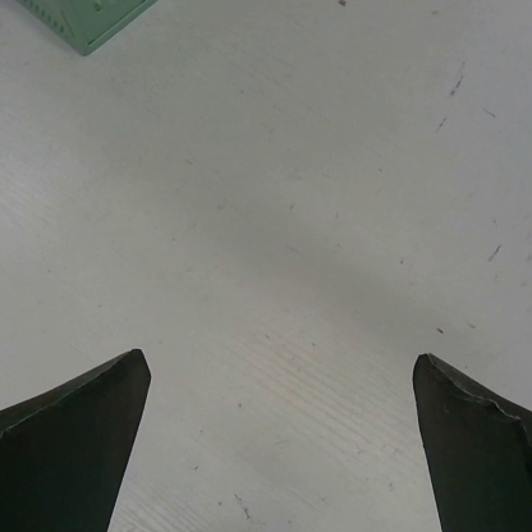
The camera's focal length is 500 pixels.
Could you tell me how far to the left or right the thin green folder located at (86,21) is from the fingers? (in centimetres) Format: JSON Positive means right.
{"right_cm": -14.5}
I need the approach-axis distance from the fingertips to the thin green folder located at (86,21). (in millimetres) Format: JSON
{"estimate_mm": 292}
